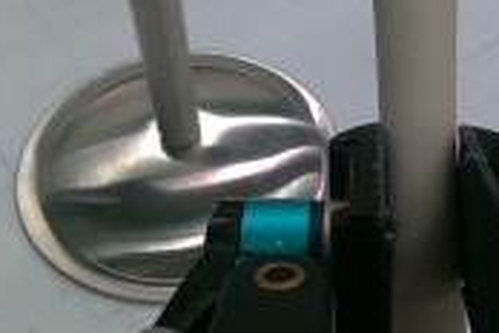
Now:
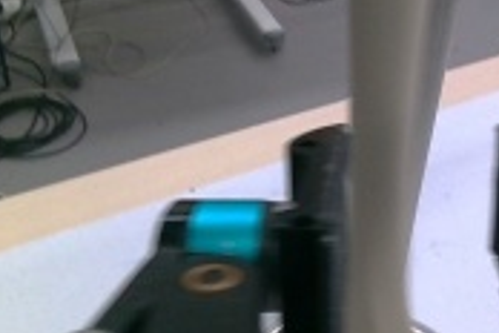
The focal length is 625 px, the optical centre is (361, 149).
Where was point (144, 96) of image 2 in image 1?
out of view
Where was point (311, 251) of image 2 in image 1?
on the gripper
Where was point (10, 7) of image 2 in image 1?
out of view
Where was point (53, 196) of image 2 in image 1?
out of view
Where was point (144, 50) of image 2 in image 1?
out of view
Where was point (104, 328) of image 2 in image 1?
on the gripper
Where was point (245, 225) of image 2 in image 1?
on the gripper
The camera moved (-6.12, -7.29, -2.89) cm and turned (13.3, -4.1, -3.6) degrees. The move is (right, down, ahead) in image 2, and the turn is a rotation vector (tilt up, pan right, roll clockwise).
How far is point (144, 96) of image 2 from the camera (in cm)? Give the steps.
Match in image 1: out of view, so can't triangulate
Depth: about 163.4 cm
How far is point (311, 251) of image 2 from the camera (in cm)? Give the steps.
Match in image 1: it moves with the camera, so can't triangulate
Depth: about 7.4 cm
